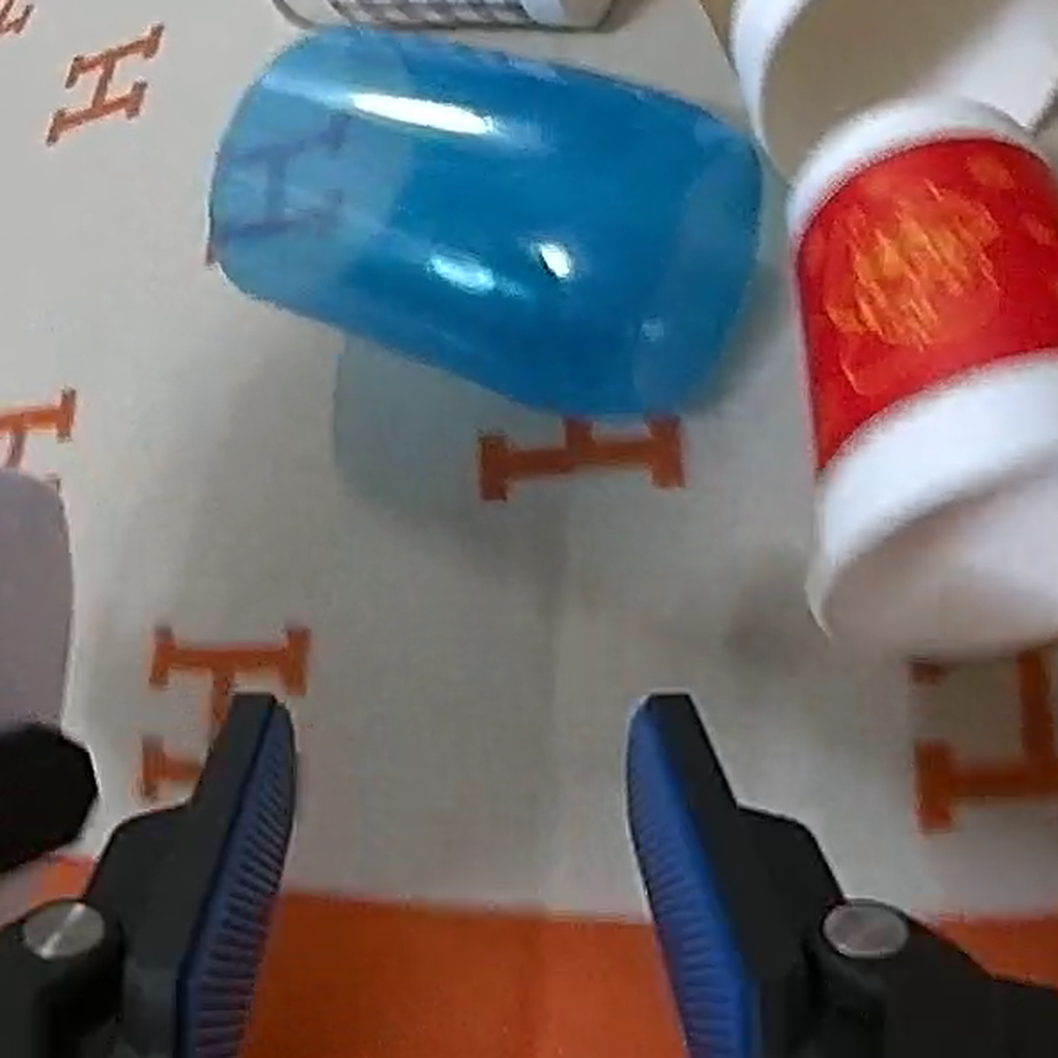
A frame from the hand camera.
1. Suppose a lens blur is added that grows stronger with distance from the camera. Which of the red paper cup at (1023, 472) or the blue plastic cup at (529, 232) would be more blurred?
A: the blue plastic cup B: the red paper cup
A: the blue plastic cup
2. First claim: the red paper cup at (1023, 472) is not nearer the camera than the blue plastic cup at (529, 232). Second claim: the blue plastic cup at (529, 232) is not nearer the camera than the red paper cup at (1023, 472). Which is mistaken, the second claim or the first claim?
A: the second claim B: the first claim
B: the first claim
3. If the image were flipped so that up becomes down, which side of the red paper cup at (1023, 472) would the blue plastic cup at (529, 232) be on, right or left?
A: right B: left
B: left
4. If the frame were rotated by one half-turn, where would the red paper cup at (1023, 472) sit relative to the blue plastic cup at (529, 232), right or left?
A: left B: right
A: left
